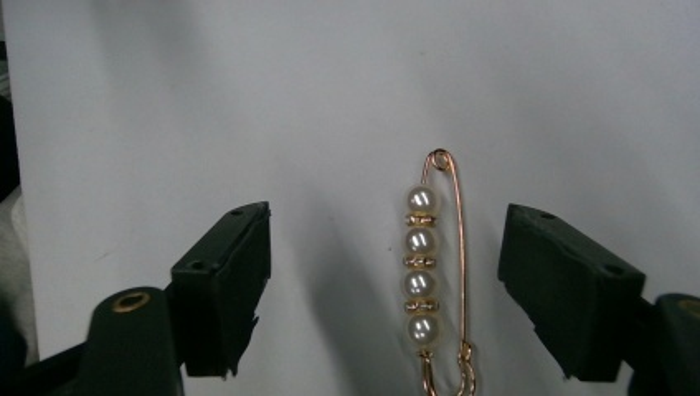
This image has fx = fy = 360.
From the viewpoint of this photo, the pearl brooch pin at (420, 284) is 10.6 centimetres away.
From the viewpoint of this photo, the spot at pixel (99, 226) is 14.1 centimetres away.
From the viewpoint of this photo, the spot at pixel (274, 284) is 12.1 centimetres away.
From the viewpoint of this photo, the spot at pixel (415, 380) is 10.5 centimetres away.
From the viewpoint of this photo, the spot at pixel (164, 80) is 15.5 centimetres away.
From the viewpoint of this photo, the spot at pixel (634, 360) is 6.3 centimetres away.
